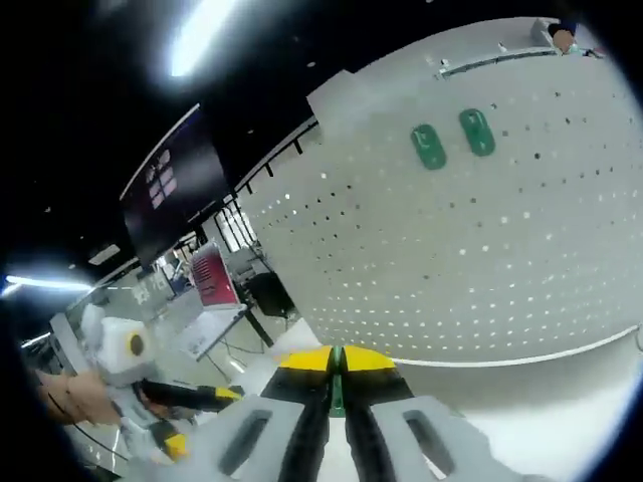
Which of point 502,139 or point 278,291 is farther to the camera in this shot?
point 278,291

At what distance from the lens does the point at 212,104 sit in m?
1.83

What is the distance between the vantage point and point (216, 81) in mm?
1498

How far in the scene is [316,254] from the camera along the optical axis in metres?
0.32

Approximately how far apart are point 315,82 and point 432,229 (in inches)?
120.99

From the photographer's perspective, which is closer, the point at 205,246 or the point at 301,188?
the point at 301,188

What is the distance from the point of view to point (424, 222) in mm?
207

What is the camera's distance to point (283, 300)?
8.518 ft

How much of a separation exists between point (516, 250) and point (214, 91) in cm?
276.1

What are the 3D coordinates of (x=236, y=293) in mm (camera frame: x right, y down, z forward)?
(-317, 153, 630)

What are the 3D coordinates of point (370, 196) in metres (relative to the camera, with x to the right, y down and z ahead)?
(0.040, -0.056, 0.230)

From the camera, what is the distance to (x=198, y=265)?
2.402 ft

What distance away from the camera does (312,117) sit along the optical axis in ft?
10.76

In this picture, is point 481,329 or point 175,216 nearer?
point 481,329

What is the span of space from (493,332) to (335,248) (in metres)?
0.25

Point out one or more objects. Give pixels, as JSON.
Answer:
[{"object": "thin green hook assembly", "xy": [339, 392]}]

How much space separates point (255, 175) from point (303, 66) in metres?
3.29

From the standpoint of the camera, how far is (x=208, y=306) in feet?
2.51
